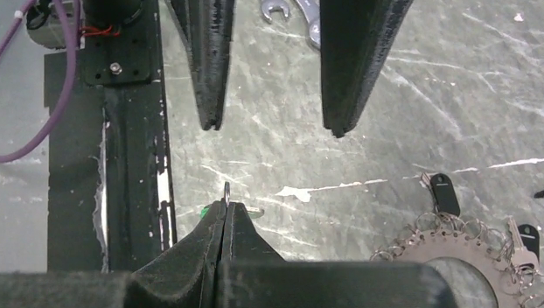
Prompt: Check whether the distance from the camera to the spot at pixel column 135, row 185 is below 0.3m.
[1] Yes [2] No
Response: [2] No

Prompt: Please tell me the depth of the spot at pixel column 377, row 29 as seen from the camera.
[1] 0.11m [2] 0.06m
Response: [1] 0.11m

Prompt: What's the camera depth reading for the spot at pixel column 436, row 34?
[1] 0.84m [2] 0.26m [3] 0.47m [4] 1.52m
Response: [3] 0.47m

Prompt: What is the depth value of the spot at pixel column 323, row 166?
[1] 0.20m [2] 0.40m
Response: [2] 0.40m

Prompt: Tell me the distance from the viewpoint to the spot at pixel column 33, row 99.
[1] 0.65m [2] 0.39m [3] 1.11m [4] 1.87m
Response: [2] 0.39m

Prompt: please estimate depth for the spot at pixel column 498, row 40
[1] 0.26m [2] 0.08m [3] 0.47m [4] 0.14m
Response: [3] 0.47m

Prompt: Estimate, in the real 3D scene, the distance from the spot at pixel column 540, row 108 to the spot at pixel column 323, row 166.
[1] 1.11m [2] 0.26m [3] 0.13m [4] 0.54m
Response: [2] 0.26m

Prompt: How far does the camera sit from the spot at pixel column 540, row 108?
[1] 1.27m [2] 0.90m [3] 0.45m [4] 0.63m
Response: [3] 0.45m

